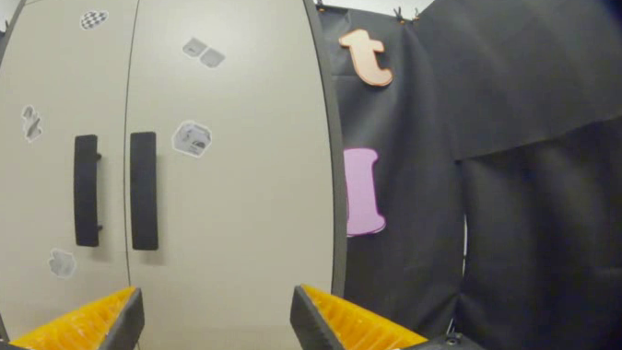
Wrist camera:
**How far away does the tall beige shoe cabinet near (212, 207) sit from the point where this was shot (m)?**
around 0.328 m

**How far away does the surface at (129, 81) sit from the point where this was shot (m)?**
around 0.314 m

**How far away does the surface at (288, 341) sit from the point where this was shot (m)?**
around 0.340 m

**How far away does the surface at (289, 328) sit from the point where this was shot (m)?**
around 0.341 m

